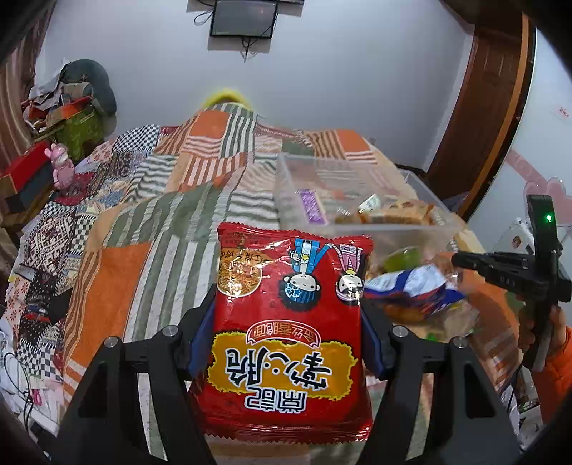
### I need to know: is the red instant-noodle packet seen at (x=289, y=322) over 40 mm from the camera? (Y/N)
Y.

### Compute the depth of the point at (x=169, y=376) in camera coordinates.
49 mm.

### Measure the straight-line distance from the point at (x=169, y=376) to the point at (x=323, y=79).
1750 mm.

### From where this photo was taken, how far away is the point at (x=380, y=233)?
220 mm.

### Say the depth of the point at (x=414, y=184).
347 mm.

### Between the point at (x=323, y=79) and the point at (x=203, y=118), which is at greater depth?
The point at (x=323, y=79).

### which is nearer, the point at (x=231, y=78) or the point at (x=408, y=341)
The point at (x=408, y=341).

